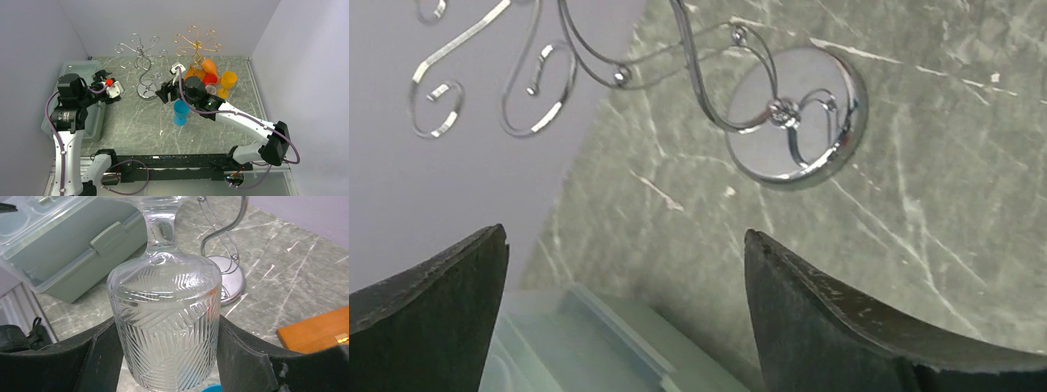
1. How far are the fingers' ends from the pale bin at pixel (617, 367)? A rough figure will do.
~31 cm.
